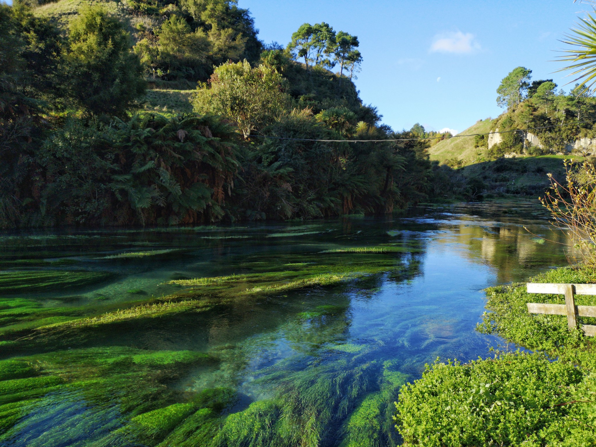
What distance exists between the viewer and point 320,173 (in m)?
26.2

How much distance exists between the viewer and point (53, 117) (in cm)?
1997

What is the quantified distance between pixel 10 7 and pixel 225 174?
53.6 ft

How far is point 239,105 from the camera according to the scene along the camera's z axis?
27094 millimetres

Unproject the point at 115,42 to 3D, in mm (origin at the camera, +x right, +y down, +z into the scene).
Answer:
(-11024, -10901, 22484)

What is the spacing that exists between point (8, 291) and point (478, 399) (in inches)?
320

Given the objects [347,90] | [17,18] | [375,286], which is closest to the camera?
[375,286]

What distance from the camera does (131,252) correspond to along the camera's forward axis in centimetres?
1145

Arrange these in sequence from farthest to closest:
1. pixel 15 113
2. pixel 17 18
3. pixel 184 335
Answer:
pixel 17 18
pixel 15 113
pixel 184 335

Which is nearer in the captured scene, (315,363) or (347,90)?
(315,363)

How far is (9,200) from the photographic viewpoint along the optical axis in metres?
15.7

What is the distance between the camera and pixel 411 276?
9570 millimetres

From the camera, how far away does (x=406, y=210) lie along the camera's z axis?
121 ft

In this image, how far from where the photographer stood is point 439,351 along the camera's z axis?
5.04 m

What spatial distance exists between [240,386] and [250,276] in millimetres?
4991

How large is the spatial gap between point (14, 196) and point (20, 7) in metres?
15.5

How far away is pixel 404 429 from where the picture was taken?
130 inches

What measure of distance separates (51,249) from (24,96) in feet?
30.9

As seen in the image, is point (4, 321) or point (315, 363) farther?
point (4, 321)

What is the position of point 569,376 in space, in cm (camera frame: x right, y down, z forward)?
(270, 152, 370)

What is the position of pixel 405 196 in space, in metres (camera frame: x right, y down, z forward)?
(11.46, -2.86, 39.59)

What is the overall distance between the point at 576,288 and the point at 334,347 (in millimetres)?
3139

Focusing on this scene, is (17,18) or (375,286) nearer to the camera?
(375,286)
